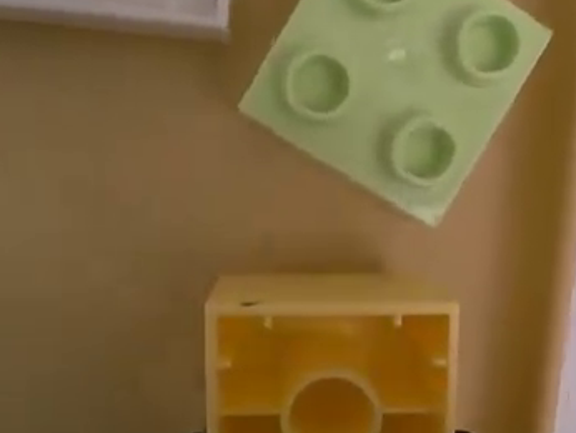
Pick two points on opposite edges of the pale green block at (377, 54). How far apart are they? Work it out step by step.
Real span ≈ 3.1 cm
Endpoints: (298, 6), (495, 126)
Span in the image = √((495 − 298)² + (126 − 6)²) = 231 px
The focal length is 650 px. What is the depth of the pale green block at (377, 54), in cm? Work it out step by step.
Distance from the camera = focal length × real span / span in the image = 650 × 3.1 / 231 = 8.7 cm
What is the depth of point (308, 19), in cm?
8.6
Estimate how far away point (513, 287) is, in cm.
11.0
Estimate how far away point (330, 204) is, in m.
0.107
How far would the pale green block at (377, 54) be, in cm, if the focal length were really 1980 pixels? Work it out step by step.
Distance from the camera = focal length × real span / span in the image = 1980 × 3.1 / 231 = 26.6 cm
